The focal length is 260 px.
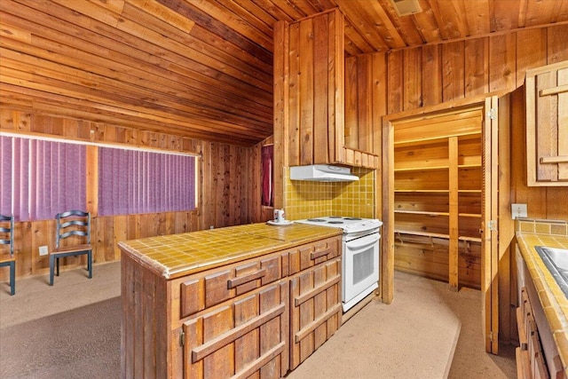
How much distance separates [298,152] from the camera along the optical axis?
8.30 ft

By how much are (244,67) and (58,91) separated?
225cm

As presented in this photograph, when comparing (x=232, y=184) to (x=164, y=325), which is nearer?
(x=164, y=325)

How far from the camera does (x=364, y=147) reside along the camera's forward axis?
2994 mm

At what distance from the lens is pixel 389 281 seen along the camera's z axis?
9.28ft

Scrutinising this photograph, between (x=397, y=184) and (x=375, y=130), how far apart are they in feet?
5.00

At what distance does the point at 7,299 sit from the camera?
112 inches

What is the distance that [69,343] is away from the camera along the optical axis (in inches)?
80.5

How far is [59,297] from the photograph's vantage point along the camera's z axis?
2.89m

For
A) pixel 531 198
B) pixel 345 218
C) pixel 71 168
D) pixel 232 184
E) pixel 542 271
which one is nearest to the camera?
pixel 542 271

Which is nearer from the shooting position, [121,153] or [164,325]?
[164,325]

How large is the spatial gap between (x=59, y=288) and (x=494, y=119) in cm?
490

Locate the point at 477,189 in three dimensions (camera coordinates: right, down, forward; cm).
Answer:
(250, 0, 333)

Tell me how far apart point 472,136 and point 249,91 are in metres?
3.13

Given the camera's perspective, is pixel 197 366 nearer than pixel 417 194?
Yes

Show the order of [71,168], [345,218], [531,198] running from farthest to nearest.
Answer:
[71,168], [345,218], [531,198]

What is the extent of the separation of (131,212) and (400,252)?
4.50m

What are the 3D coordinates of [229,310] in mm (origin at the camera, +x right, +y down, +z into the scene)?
(-283, 625, 1331)

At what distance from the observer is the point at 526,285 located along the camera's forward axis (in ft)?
4.18

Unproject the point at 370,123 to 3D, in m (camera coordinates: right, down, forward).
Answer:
(0.99, -0.75, 2.93)

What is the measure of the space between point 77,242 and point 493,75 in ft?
18.0

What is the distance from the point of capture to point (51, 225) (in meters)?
3.68

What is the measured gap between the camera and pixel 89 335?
216 cm
